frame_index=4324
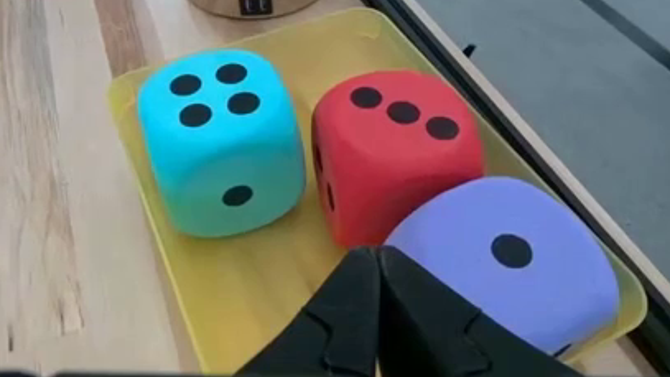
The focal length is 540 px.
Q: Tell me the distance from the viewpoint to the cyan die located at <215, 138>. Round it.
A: Somewhere near 27 cm.
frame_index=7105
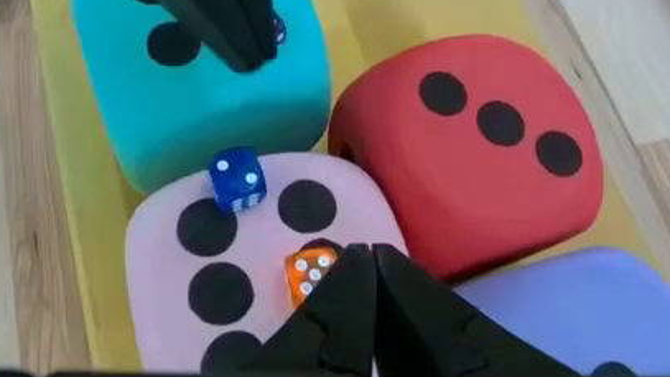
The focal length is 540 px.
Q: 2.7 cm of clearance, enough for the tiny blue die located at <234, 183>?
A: yes
